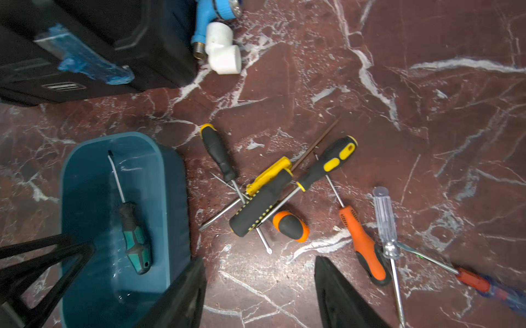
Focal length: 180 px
Q1. If the gripper moves left in the camera's view, relative to the handle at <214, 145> is it heading away from it or toward it?
[a] away from it
[b] toward it
A1. b

Q2. If a text caption were centered exactly between the black-and-yellow screwdriver at <258, 210> and the small screwdriver at <137, 243>, on which side of the caption would the black-and-yellow screwdriver at <258, 210> be: left or right?
[a] left
[b] right
A2. b

Q3. If I drag the black-and-yellow screwdriver at <258, 210> straight toward the small screwdriver at <137, 243>, which way does it move in the image, left or right?
[a] left
[b] right
A3. a

Q4. Suppose the handle were carried across to the other side of the gripper. Would the gripper then be to the left of it, as the camera sees it?
[a] no
[b] yes
A4. b

